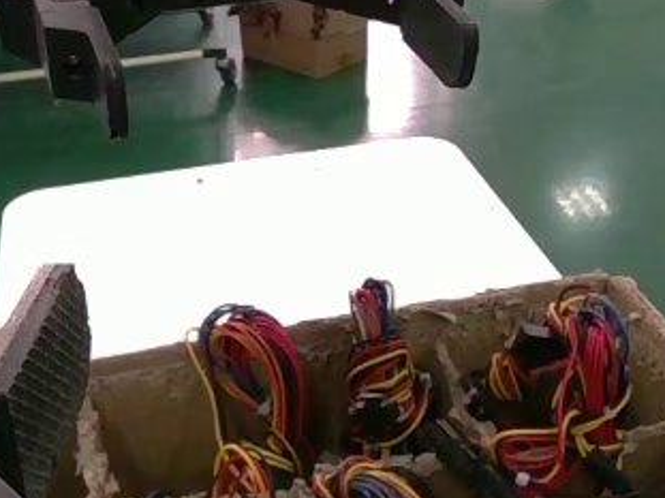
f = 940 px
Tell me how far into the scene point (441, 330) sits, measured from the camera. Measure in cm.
Estimated at 48.6 centimetres.
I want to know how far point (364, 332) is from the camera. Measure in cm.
Roughly 44.9 centimetres.
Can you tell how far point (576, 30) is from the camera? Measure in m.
About 3.564 metres.
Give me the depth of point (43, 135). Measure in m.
It's 2.902 metres away.
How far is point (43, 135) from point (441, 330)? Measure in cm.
Roughly 262.9 centimetres in a straight line.
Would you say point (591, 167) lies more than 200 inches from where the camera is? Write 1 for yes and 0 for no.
0
